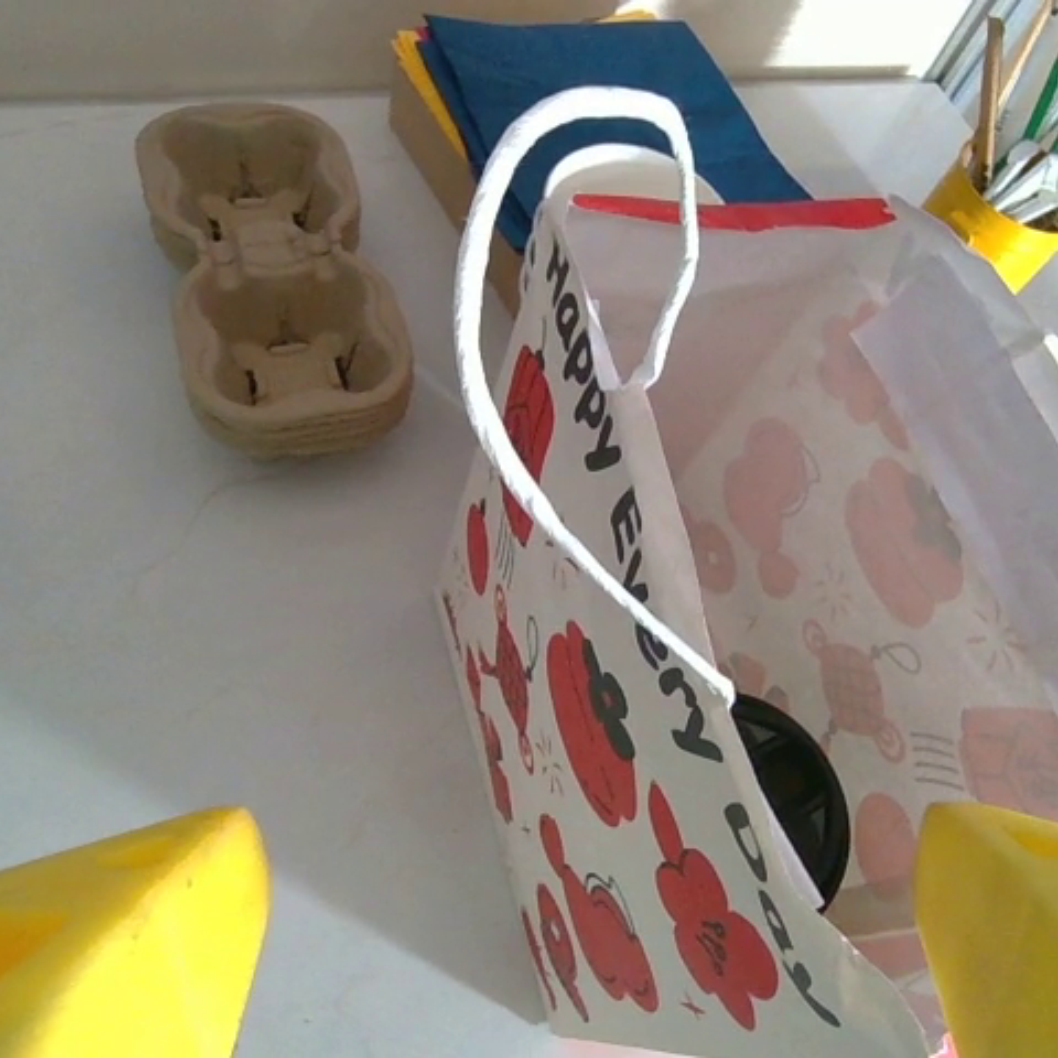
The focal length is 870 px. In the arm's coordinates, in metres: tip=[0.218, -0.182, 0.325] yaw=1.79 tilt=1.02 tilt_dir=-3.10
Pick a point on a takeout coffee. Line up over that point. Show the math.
Takeout coffee: at (790, 790)
Where the gripper would land: (382, 997)
Error right in the image: about 0.124 m
Error up in the image: about 0.059 m
Image right, in the arm's axes = (cos(yaw), sin(yaw)) = (cos(1.79), sin(1.79)) = (-0.217, 0.976)
Image up, in the arm's axes = (-sin(yaw), cos(yaw)) = (-0.976, -0.217)
Move = error right * image right + error up * image up = 0.124 * (-0.217, 0.976) + 0.059 * (-0.976, -0.217) = (-0.084, 0.108) m
Target = tip + move = (0.218, -0.182) + (-0.084, 0.108) = (0.134, -0.074) m
Distance to move = sqrt((-0.084)^2 + 0.108^2) = 0.137 m
Lined up to begin with (within 0.02 m)? 0.137 >= 0.02, so no
